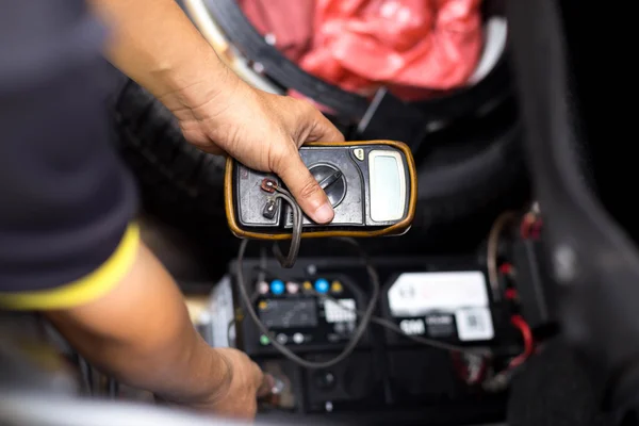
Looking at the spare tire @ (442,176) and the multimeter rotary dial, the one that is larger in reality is the spare tire.
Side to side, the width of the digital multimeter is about 9.2 centimeters.
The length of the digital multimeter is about 18.8 centimeters.
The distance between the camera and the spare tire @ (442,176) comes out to 146.7 centimeters.
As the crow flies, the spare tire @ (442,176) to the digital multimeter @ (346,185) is 40.9 centimeters.
